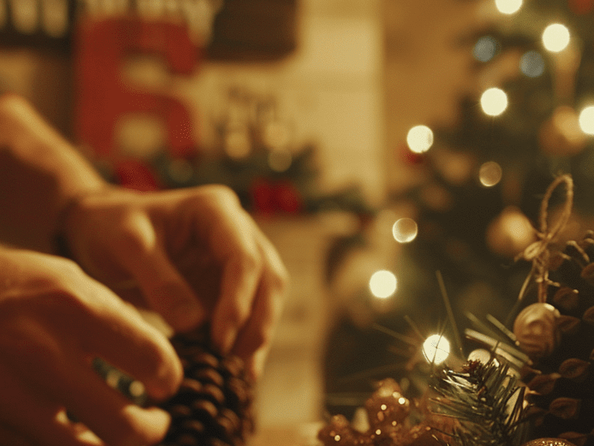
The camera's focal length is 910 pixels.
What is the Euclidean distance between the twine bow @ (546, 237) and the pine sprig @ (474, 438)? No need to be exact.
approx. 91mm
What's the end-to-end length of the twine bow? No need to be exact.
approx. 56mm
